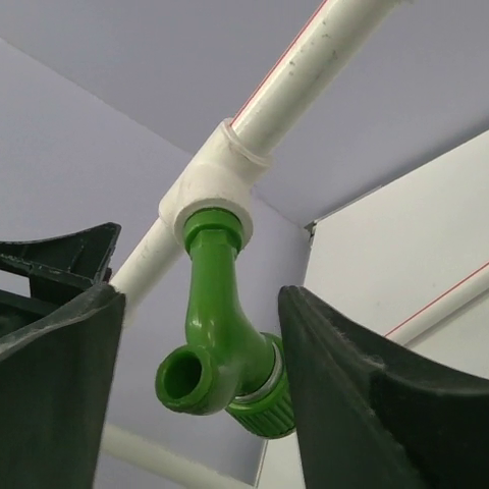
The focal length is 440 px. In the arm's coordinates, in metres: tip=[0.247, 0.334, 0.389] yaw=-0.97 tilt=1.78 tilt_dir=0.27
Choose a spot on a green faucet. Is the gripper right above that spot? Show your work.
Green faucet: at (221, 374)
Going straight down, the gripper lands: right of the picture
Error right in the picture ≈ -0.007 m
Error up in the picture ≈ -0.023 m
Picture right, in the arm's axes = (cos(yaw), sin(yaw)) = (cos(-0.97), sin(-0.97)) = (0.565, -0.825)
Picture up, in the arm's axes = (-sin(yaw), cos(yaw)) = (0.825, 0.565)
Move = error right · picture right + error up · picture up = -0.007 · (0.565, -0.825) + (-0.023) · (0.825, 0.565) = (-0.023, -0.007) m
Goal = tip + move = (0.247, 0.334) + (-0.023, -0.007) = (0.224, 0.327) m
Length of the move = √((-0.023)² + (-0.007)²) = 0.024 m
Lined up (within 0.02 m)? 0.024 ≥ 0.02, so no
